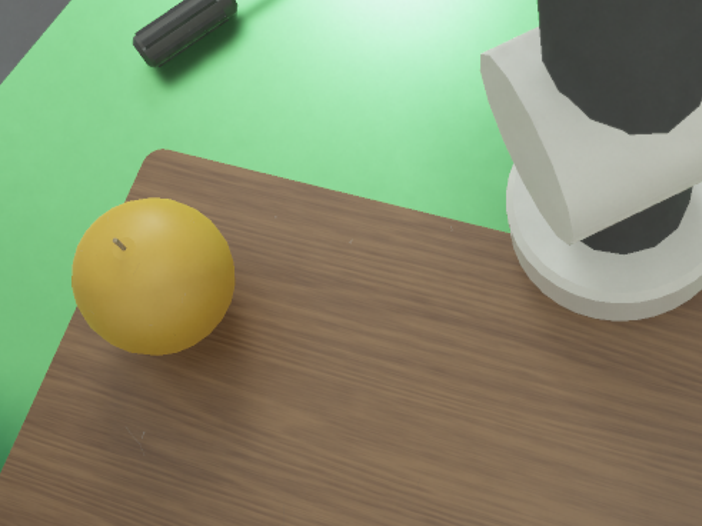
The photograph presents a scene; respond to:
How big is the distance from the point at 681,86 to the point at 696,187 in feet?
0.49

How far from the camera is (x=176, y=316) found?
20.23 inches

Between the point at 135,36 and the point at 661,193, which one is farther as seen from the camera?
the point at 135,36

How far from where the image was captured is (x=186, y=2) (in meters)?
0.63

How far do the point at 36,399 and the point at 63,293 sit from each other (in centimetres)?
6.3

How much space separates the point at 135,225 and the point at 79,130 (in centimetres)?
15.1

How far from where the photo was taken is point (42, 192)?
63.1 cm

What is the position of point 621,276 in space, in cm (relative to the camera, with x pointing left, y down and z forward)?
(-13.4, 0.7, 49.3)

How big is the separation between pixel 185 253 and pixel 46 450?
144 millimetres

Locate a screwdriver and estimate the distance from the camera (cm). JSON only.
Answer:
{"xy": [196, 16], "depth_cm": 63.1}

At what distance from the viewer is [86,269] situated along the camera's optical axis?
518 millimetres

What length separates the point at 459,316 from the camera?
21.29 inches

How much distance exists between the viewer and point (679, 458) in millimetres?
487

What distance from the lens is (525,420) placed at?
0.51 metres

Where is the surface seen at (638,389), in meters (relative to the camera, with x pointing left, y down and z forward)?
(-0.146, 0.064, 0.505)

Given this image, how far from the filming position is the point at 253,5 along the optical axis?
2.135 ft
